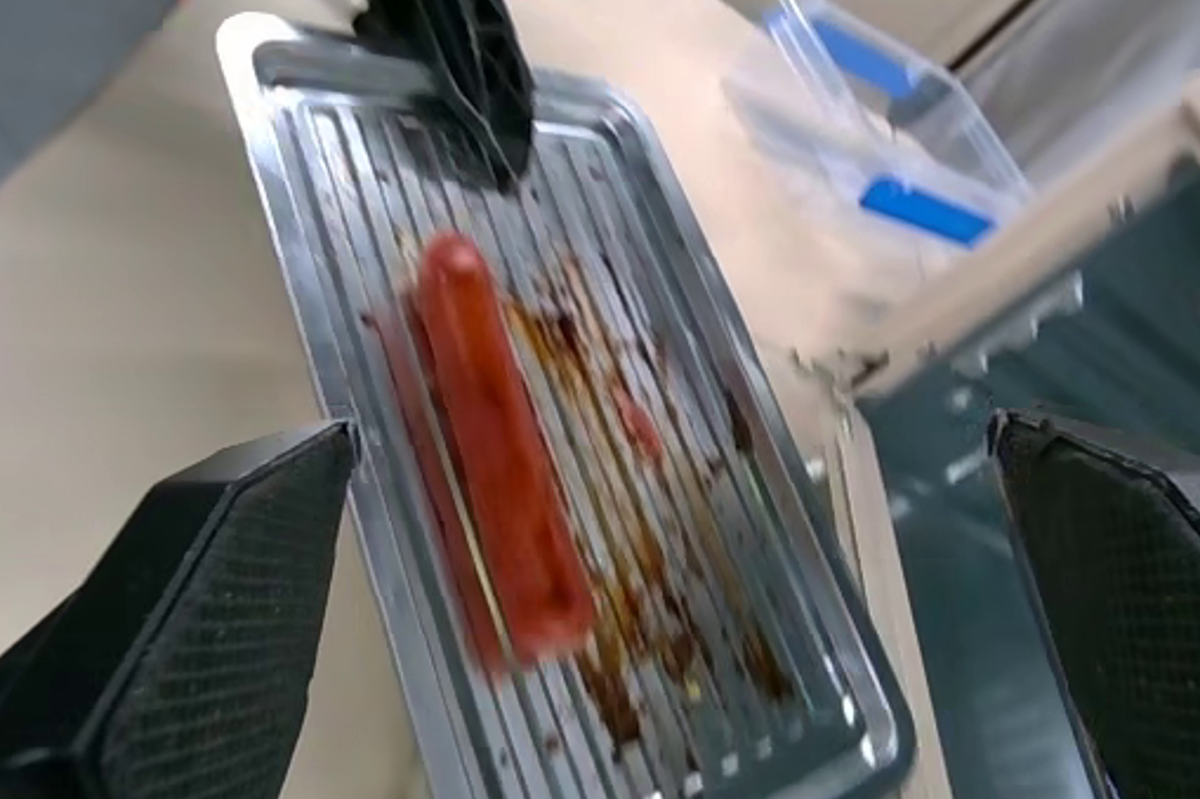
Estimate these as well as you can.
- How long is the red sausage near (503, 458) in reality?
- 101 mm
- What gripper opening do I need for the red sausage near (503, 458)?
- 20 mm
- Using depth, how far is the red sausage near (503, 458) from the tray near (623, 781)?
- 77 mm
